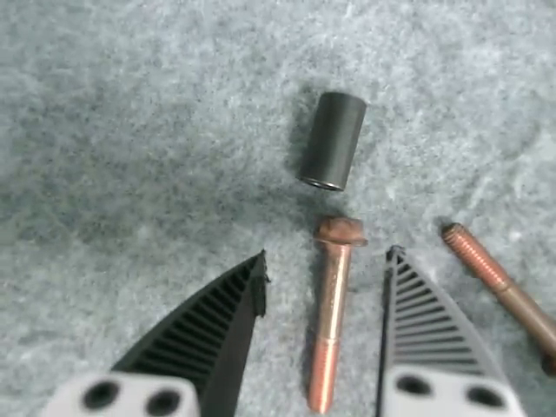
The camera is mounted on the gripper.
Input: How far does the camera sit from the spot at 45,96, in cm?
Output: 15 cm
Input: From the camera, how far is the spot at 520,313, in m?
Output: 0.15 m
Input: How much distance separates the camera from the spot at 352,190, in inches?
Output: 6 in
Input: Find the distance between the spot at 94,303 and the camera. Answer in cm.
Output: 15 cm
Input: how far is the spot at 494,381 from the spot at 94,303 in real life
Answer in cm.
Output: 13 cm
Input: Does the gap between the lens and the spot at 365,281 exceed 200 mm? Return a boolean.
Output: false
